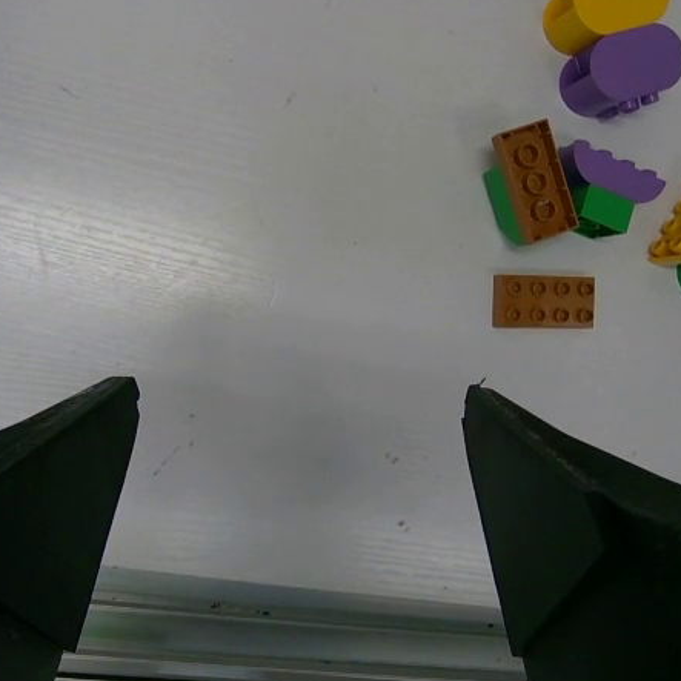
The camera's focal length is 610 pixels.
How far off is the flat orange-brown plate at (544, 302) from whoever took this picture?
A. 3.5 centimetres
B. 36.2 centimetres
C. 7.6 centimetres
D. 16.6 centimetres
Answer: B.
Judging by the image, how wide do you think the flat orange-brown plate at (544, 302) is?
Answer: 3.1 centimetres
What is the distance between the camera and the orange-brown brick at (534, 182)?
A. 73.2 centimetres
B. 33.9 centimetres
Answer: B.
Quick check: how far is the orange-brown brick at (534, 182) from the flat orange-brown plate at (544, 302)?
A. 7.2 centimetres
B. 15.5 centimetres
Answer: A.
